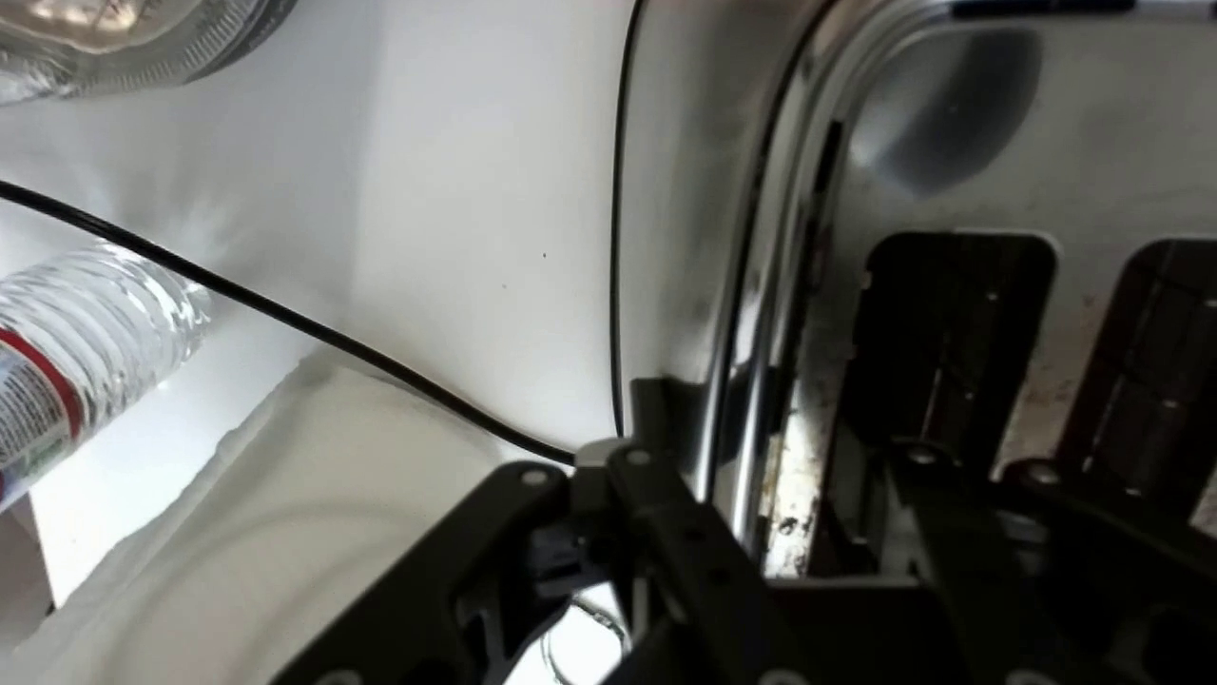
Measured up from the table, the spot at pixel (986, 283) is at 17 centimetres.
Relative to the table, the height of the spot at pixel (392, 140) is 0 centimetres.
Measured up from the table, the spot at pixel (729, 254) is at 18 centimetres.
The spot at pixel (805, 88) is 18 centimetres above the table.
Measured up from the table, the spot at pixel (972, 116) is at 18 centimetres.
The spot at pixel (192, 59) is 6 centimetres above the table.
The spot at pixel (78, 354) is 9 centimetres above the table.
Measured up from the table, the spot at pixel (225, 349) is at 0 centimetres.
